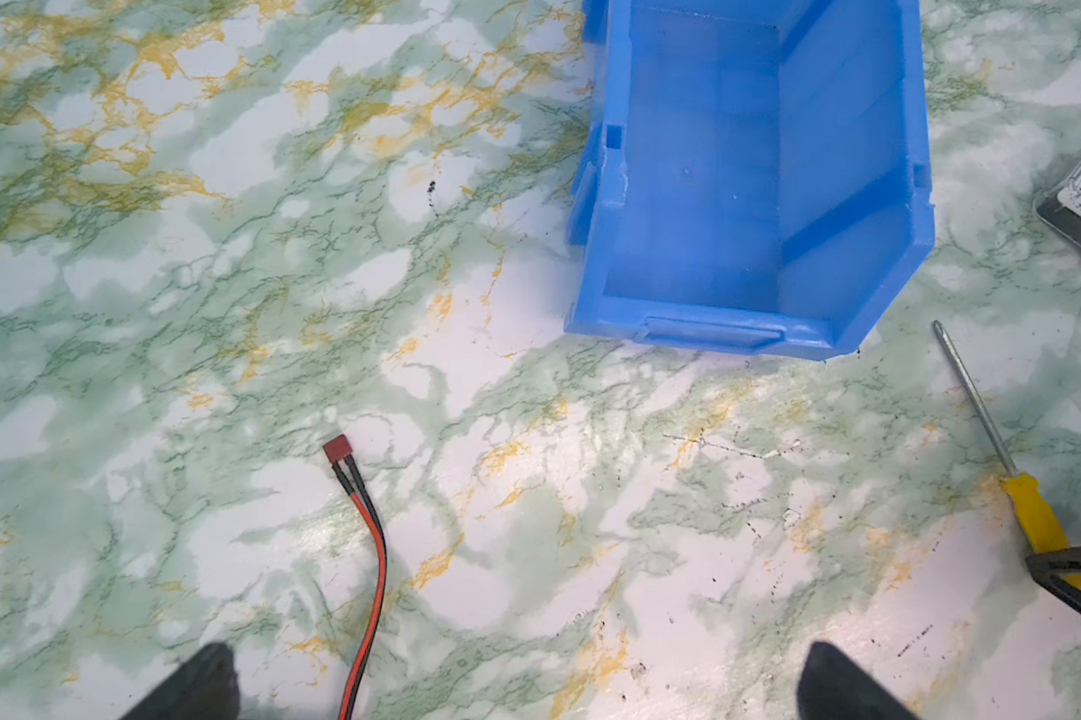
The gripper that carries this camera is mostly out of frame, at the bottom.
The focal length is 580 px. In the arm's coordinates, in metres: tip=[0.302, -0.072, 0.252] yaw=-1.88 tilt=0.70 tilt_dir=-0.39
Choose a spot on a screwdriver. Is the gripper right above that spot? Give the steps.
Screwdriver: pixel (1037, 520)
Spot straight below the gripper: (477, 542)
Error right in the image ~ 0.332 m
Error up in the image ~ 0.008 m
Image right, in the arm's axes = (cos(yaw), sin(yaw)) = (cos(-1.88), sin(-1.88)) = (-0.304, -0.953)
Image up, in the arm's axes = (-sin(yaw), cos(yaw)) = (0.953, -0.304)
Move = error right * image right + error up * image up = 0.332 * (-0.304, -0.953) + 0.008 * (0.953, -0.304) = (-0.093, -0.319) m
New position = tip + move = (0.302, -0.072) + (-0.093, -0.319) = (0.209, -0.391) m
Length of the move = sqrt((-0.093)**2 + (-0.319)**2) = 0.332 m
Lined up (within 0.02 m)? 0.332 >= 0.02, so no
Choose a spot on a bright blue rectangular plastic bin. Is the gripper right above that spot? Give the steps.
Bright blue rectangular plastic bin: pixel (750, 219)
Spot straight below the gripper: (477, 542)
Error right in the image ~ 0.175 m
Error up in the image ~ 0.186 m
Image right, in the arm's axes = (cos(yaw), sin(yaw)) = (cos(-1.88), sin(-1.88)) = (-0.304, -0.953)
Image up, in the arm's axes = (-sin(yaw), cos(yaw)) = (0.953, -0.304)
Move = error right * image right + error up * image up = 0.175 * (-0.304, -0.953) + 0.186 * (0.953, -0.304) = (0.124, -0.223) m
New position = tip + move = (0.302, -0.072) + (0.124, -0.223) = (0.426, -0.295) m
Length of the move = sqrt(0.124**2 + (-0.223)**2) = 0.255 m
Lined up (within 0.02 m)? 0.255 >= 0.02, so no
